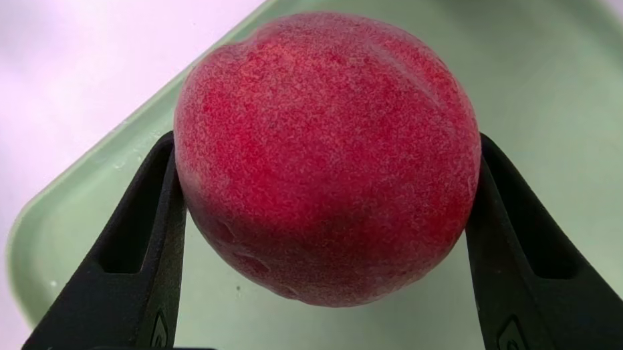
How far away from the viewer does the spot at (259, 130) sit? 8.4cm.
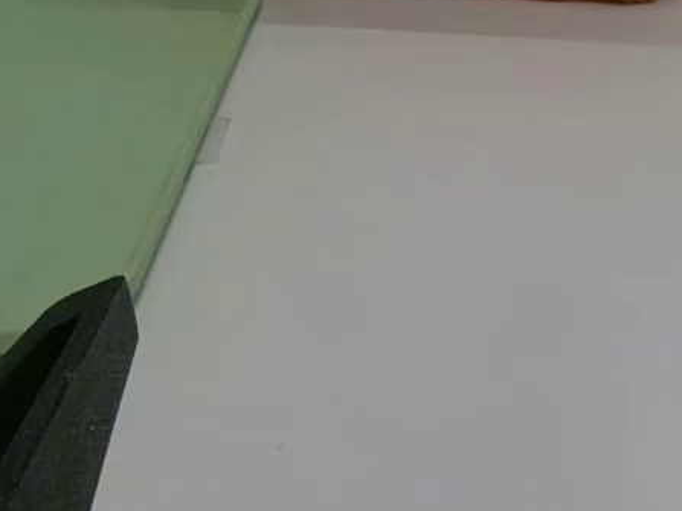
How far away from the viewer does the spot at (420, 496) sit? 22.7cm.
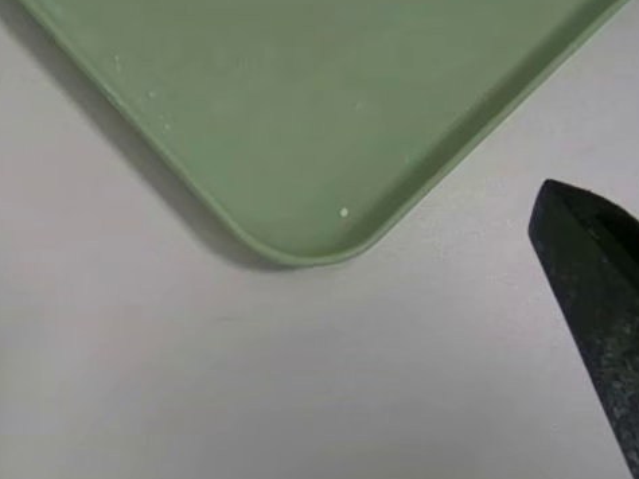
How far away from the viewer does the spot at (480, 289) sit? 30.5cm.
